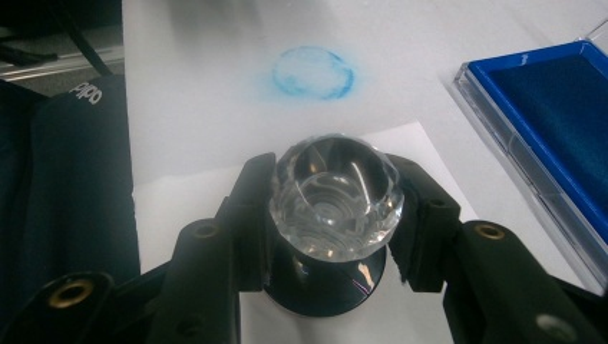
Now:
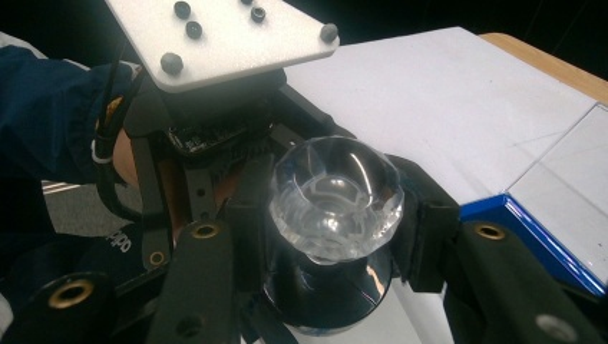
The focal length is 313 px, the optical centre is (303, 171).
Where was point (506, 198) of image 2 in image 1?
[586, 45]
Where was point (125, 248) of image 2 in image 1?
[95, 99]
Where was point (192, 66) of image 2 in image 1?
out of view
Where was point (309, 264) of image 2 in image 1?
on the gripper
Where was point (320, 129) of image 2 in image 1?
out of view
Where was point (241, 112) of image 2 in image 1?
out of view
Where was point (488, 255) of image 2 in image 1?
on the gripper
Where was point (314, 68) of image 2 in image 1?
out of view
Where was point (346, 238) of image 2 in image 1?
moved
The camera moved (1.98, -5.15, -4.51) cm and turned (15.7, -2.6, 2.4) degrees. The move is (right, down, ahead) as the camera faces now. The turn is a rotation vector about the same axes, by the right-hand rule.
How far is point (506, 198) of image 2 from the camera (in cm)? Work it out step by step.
Match in image 1: (586, 45)
Lens distortion: small
Without the rotation = (586, 45) rotated by (-15.7, 2.6, -2.4) degrees = (587, 122)
Parallax in x = 587 - 506 = 81 px
Pixels from centre = 587 - 303 = 284 px
Depth = (focal length × move right - pixels from centre × move ahead) / parallax = (313 × 1.98 - 284 × (-4.51)) / 81 = (619.74 - (-1280.84)) / 81 = 1900.58 / 81 = 23.5 cm
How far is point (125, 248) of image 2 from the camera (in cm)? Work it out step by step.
Match in image 1: (95, 99)
Lens distortion: small
Without the rotation = (95, 99) rotated by (-15.7, 2.6, -2.4) degrees = (118, 195)
Parallax in y = 195 - 248 = -53 px
Pixels from centre = 195 - 171 = 24 px
Depth = (focal length × move down - pixels from centre × move ahead) / parallax = (313 × (-5.15) - 24 × (-4.51)) / (-53) = (-1611.95 - (-108.24)) / (-53) = -1503.71 / (-53) = 28.4 cm
